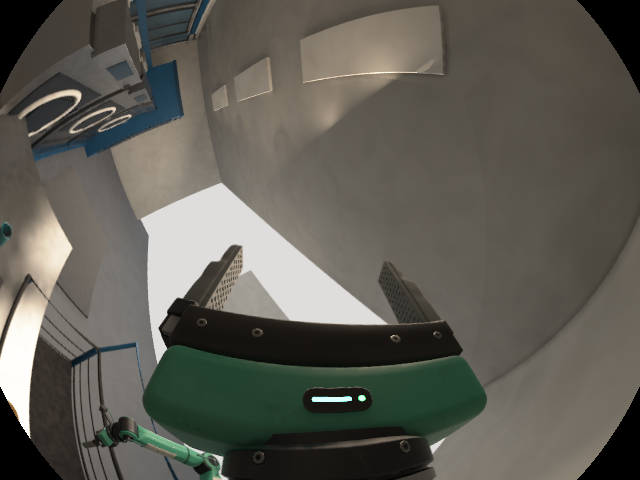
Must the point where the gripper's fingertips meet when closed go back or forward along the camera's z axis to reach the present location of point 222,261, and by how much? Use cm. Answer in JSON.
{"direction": "back", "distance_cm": 3.7}

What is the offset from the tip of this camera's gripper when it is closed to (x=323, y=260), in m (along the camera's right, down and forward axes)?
(0.052, 0.258, 2.698)

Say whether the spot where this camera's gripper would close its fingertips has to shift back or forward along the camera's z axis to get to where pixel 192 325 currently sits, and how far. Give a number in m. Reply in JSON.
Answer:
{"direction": "back", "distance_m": 0.103}

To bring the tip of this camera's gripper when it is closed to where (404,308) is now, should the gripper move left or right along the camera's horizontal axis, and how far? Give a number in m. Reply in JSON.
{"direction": "right", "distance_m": 0.058}

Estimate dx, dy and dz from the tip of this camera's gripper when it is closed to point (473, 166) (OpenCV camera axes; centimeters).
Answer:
(86.2, -43.0, 75.4)

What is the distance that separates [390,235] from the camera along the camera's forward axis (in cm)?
169.5

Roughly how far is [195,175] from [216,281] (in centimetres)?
724.9

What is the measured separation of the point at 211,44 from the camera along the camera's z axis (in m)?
2.859

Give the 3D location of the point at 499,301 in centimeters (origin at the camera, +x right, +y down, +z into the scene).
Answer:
(122.6, 42.0, 103.9)

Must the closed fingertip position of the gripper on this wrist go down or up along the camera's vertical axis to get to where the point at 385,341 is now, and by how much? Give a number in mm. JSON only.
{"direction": "down", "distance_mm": 18}

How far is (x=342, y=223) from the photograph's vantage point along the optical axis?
7.102 feet

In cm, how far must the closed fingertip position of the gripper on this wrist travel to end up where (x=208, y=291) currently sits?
8.5

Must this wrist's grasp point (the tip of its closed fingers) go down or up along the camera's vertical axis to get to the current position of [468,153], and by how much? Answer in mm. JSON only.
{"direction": "up", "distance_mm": 500}

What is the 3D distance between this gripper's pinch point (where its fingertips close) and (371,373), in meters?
0.113

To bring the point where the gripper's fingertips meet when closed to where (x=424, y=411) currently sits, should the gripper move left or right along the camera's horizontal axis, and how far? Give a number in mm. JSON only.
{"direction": "right", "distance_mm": 35}

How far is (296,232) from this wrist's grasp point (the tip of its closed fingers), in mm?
3041

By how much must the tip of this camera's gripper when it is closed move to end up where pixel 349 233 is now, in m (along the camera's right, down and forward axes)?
(0.305, -0.086, 1.978)

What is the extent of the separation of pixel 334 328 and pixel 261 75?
293.6cm

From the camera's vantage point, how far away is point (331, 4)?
916 mm

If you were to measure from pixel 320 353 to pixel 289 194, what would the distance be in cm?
288.4
